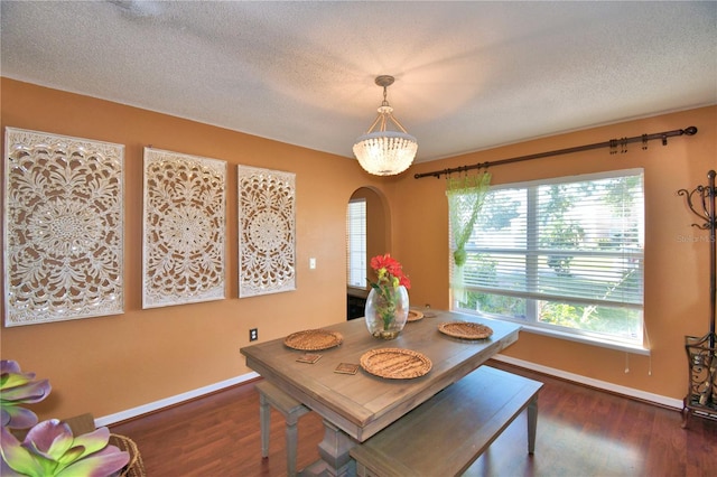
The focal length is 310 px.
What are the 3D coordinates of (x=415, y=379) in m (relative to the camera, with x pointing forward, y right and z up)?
(1.38, 0.26, -0.64)

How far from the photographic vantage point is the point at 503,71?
1957 millimetres

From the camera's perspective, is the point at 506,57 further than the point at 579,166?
No

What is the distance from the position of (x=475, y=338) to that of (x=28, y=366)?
296 cm

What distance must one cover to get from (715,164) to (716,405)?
1832 millimetres

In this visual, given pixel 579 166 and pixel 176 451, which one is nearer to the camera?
pixel 176 451

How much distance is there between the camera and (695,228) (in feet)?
8.14

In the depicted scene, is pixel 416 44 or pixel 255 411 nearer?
pixel 416 44

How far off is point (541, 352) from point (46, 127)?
15.4 ft

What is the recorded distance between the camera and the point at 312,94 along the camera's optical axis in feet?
7.46

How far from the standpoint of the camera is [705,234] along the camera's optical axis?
8.01 ft

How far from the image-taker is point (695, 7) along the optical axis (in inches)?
55.0

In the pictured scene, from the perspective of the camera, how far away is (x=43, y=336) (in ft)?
6.91

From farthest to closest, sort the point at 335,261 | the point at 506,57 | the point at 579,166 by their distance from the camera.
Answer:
1. the point at 335,261
2. the point at 579,166
3. the point at 506,57

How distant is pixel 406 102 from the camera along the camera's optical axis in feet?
7.90

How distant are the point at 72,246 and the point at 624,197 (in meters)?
4.47

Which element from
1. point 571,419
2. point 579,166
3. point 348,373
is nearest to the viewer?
point 348,373

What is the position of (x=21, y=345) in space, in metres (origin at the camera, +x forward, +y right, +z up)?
(2.05, -2.25, -0.71)

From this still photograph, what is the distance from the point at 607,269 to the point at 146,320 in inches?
161

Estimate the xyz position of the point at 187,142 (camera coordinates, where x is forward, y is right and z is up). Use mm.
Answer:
(2727, -1520, 852)

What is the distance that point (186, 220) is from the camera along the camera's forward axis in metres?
2.66

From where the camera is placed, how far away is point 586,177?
293 cm

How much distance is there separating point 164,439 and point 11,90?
257 cm
